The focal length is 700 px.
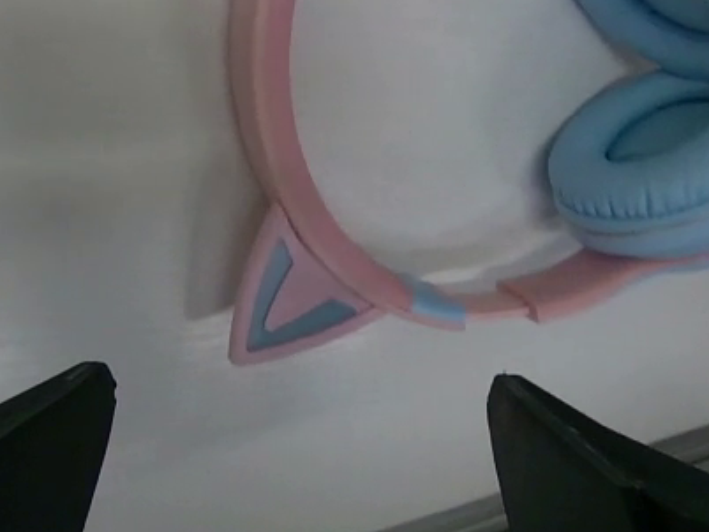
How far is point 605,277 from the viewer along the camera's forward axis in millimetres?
264

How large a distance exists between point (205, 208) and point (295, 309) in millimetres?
41

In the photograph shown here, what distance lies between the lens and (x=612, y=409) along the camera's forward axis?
356 mm

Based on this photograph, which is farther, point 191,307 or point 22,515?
point 191,307

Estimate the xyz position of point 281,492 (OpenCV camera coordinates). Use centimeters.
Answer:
(-2.8, 8.6, 25.8)

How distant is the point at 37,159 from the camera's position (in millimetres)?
182

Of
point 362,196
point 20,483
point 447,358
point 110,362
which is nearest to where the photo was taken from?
point 20,483

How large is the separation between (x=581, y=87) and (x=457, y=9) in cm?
6.9

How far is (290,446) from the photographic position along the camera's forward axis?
254 mm

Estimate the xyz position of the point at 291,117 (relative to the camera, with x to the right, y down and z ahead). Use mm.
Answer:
(-18, -42, 197)

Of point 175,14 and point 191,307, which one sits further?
point 191,307

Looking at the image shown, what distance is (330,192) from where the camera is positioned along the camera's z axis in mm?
233

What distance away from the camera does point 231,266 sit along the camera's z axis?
0.22 m

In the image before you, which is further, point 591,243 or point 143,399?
point 591,243

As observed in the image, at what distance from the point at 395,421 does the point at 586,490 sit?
0.19m

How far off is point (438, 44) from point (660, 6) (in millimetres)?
77

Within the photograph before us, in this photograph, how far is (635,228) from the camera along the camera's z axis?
0.24 m

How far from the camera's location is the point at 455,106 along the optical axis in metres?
0.25

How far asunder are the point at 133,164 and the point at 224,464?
110 millimetres

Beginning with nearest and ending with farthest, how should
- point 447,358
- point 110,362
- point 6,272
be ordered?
point 6,272, point 110,362, point 447,358

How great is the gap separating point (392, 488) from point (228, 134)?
6.48 inches

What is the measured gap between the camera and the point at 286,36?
0.621ft

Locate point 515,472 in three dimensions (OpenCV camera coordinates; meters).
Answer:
(0.030, 0.038, 0.127)
